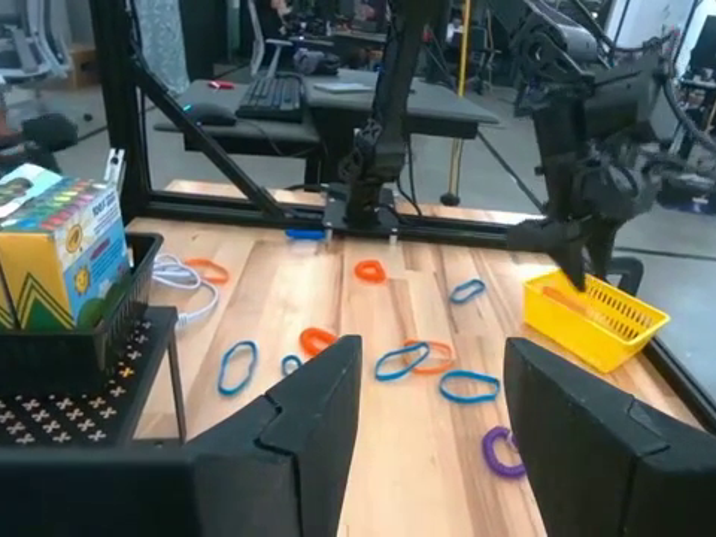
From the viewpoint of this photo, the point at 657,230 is 327.5 cm away.
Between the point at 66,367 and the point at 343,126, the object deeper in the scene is the point at 343,126.
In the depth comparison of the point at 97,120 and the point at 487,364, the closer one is the point at 487,364.
